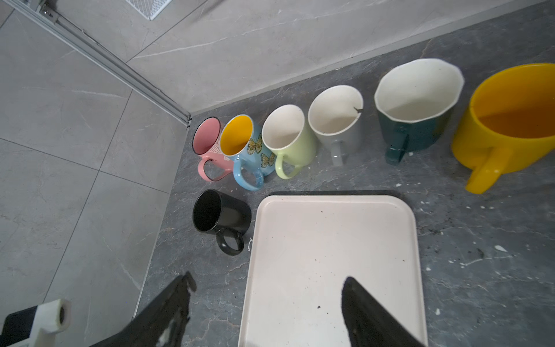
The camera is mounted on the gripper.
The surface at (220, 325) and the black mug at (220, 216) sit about 215 mm from each other.
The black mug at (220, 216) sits 353 mm from the camera.
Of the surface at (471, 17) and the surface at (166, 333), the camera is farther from the surface at (471, 17).
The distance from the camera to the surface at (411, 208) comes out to 289 mm.
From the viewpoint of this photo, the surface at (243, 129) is 407 mm away.
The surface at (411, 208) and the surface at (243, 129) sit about 318 mm from each other.
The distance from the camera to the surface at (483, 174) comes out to 204 mm.
